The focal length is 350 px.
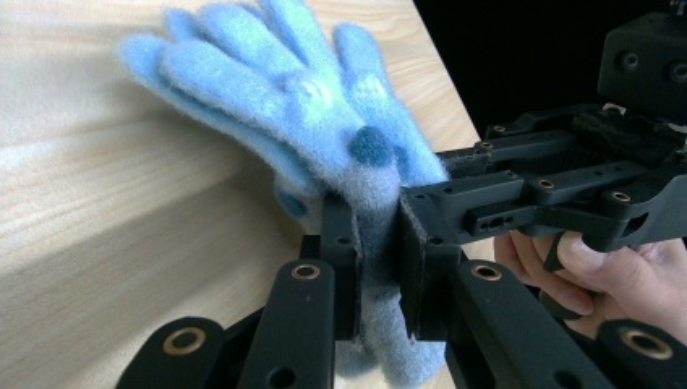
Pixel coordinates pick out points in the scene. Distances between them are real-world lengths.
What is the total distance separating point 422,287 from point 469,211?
0.042 metres

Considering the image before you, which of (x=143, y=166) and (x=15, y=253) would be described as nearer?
(x=15, y=253)

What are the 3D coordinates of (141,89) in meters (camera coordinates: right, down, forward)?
(-0.068, -0.035, 0.117)

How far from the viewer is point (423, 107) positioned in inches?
11.54

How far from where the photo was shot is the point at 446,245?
70 millimetres

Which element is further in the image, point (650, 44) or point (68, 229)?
point (650, 44)

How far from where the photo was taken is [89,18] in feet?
0.367

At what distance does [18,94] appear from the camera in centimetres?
9.2

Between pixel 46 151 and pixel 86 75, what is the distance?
0.028 meters

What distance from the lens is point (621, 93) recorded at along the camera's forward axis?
15.6 centimetres

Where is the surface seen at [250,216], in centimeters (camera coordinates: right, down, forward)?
(-3.5, 0.8, 13.4)

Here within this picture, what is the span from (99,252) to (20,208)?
0.066 feet

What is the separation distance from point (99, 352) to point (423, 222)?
0.087 meters

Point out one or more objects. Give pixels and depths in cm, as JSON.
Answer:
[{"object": "glove", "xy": [308, 104], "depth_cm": 9.0}]

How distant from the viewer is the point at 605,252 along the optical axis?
120 millimetres

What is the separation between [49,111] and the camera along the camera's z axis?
0.096 m

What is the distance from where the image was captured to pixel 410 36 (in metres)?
0.323

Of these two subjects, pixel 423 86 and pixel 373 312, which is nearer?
pixel 373 312
